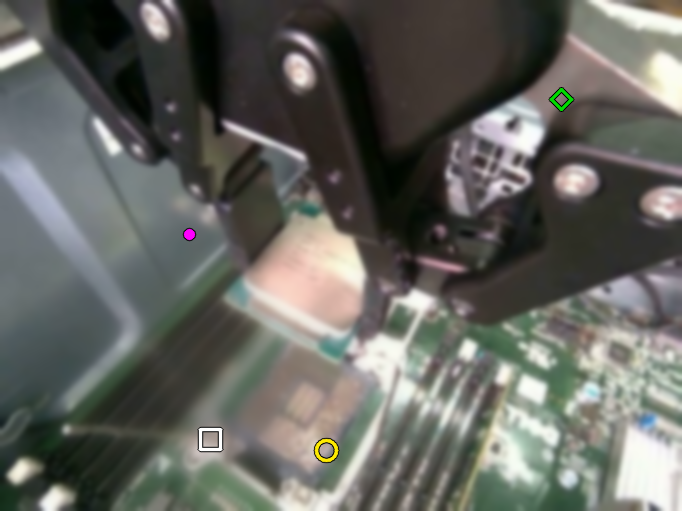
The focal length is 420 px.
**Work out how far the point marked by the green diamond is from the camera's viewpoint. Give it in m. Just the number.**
0.062

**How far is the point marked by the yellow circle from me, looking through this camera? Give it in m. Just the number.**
0.191

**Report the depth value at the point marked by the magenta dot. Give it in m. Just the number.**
0.222

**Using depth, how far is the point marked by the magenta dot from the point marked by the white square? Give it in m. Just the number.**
0.102

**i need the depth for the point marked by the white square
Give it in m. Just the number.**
0.188

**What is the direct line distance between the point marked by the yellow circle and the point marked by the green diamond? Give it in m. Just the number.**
0.175

